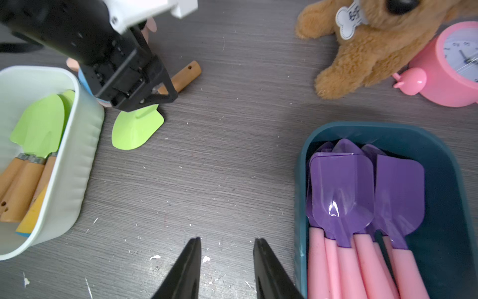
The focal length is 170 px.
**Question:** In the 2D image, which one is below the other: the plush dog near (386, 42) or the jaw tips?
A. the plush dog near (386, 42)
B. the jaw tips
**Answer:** B

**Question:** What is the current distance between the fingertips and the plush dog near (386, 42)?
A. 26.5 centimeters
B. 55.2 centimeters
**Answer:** A

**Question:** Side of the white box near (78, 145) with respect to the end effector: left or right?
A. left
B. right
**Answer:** A

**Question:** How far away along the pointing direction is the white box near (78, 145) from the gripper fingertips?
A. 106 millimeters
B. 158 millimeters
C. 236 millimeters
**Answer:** B

